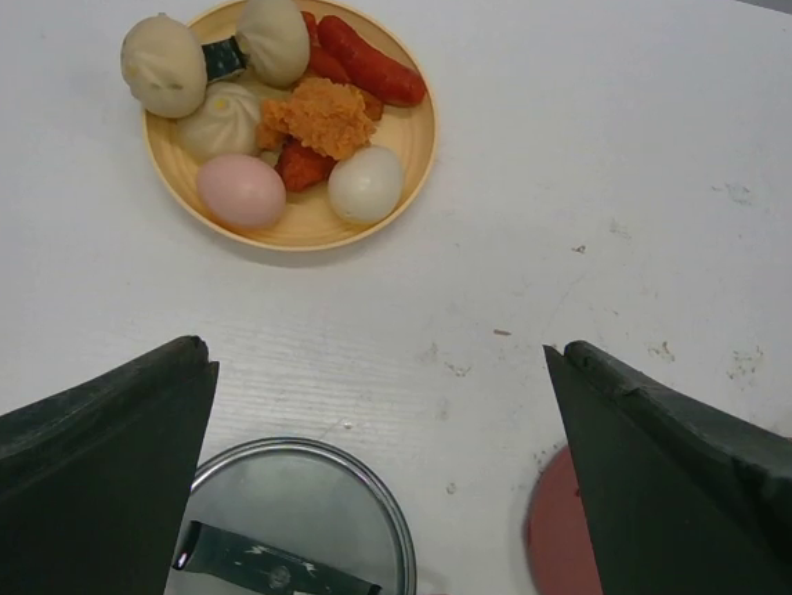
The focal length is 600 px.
Left/right direction to push the yellow plate at (307, 230) to the food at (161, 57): left.
The way the whitish egg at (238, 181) must go, vertically in the frame, to land at the food is up.
to get centred horizontally in the frame, the whitish egg needs to go right.
The way the yellow plate at (307, 230) must go, vertically in the frame, to land at the food is up.
